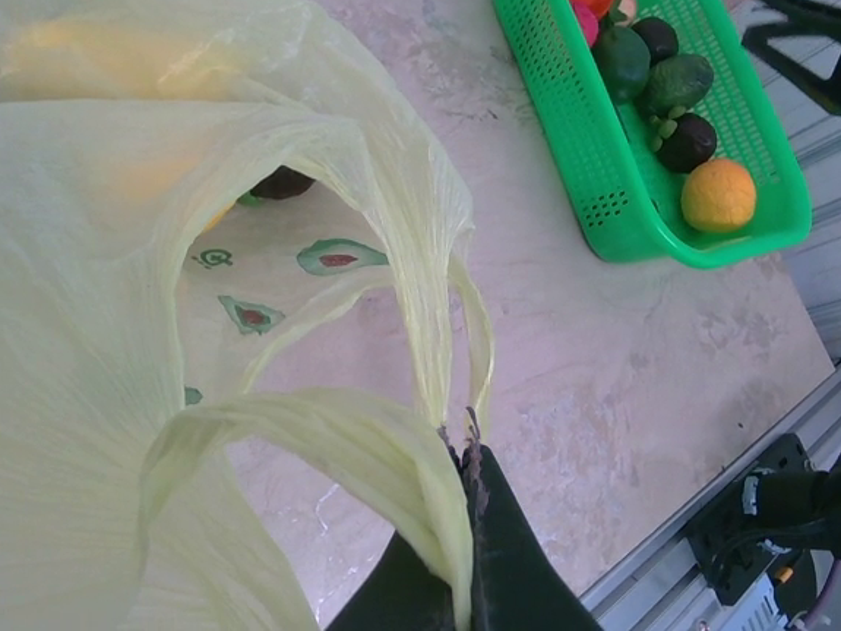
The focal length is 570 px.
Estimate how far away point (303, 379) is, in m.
0.346
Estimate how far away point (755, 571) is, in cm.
47.9
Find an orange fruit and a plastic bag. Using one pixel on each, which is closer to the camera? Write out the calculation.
Orange fruit: at (718, 192), depth: about 54.8 cm
Plastic bag: at (125, 158), depth: about 28.9 cm
Compare the depths: 28.9 < 54.8
Closer: plastic bag
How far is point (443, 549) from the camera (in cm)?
6.7
